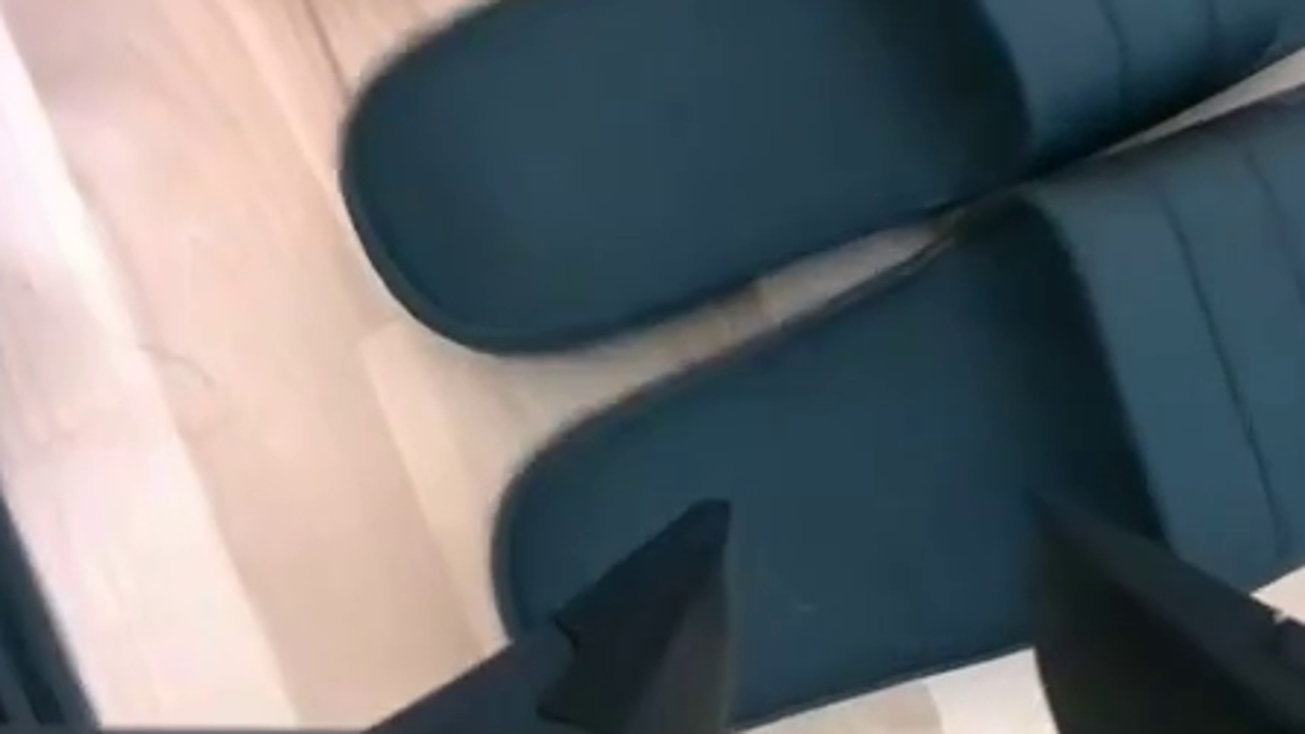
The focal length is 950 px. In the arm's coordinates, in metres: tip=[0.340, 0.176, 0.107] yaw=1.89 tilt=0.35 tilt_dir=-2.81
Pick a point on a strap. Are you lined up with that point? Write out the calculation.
Strap: pixel (1227, 247)
Going straight down, the gripper lands at: (836, 455)
Offset right in the image ~ 0.071 m
Offset up in the image ~ 0.042 m
Image right, in the arm's axes = (cos(yaw), sin(yaw)) = (cos(1.89), sin(1.89)) = (-0.314, 0.949)
Image up, in the arm's axes = (-sin(yaw), cos(yaw)) = (-0.949, -0.314)
Move = offset right * image right + offset up * image up = 0.071 * (-0.314, 0.949) + 0.042 * (-0.949, -0.314) = (-0.062, 0.054) m
New position = tip + move = (0.340, 0.176) + (-0.062, 0.054) = (0.278, 0.230) m
Distance to move = sqrt((-0.062)**2 + 0.054**2) = 0.082 m
Lined up (within 0.02 m)? 0.082 >= 0.02, so no
